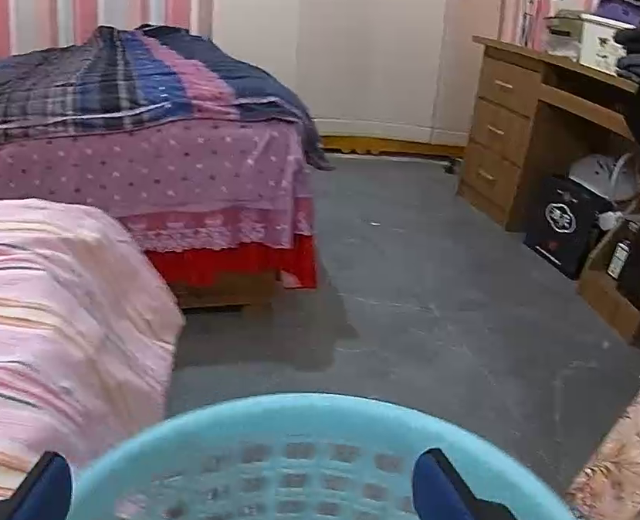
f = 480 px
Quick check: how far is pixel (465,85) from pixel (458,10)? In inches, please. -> Around 16.8 in.
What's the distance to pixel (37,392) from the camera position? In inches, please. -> Close to 8.6 in.
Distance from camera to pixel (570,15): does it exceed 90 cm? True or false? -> true
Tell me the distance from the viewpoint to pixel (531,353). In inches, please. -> Pixel (531,353) sits about 44.9 in away.
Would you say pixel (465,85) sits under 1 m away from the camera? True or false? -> false
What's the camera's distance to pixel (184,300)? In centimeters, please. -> 101.6 cm.
